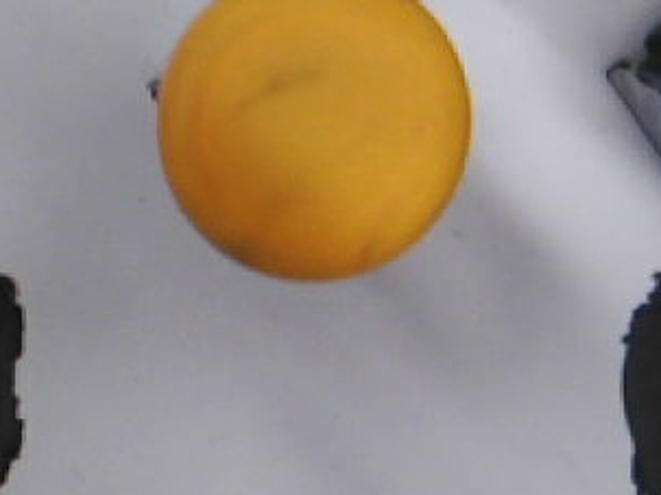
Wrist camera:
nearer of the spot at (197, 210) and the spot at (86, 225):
The spot at (197, 210).
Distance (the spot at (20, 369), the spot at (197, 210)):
9.3 cm.
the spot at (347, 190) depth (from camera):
12.8 cm.
